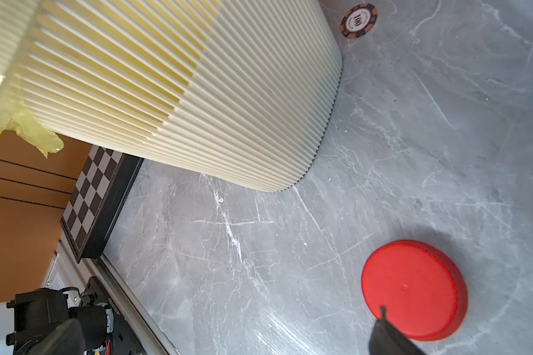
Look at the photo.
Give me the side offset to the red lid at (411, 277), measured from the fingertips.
14.0 centimetres right.
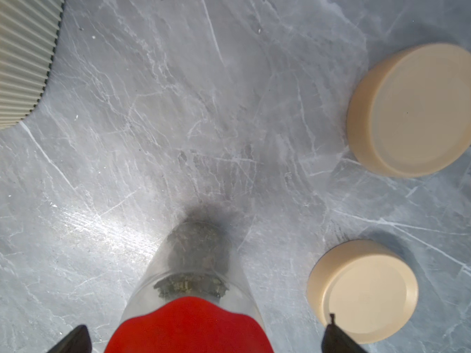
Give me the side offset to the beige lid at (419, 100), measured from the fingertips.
14.1 centimetres right.
